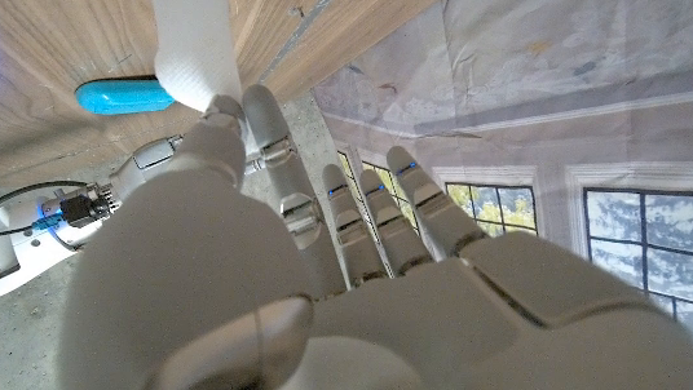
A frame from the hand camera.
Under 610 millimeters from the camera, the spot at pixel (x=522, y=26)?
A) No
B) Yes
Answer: B
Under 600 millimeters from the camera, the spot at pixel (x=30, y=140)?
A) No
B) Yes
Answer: B
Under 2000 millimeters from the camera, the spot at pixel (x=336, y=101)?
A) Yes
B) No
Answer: A
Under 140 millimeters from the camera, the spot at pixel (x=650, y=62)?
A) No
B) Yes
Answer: A
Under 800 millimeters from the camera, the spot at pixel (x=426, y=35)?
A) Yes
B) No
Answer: A
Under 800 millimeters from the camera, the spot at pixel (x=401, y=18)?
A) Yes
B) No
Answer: A
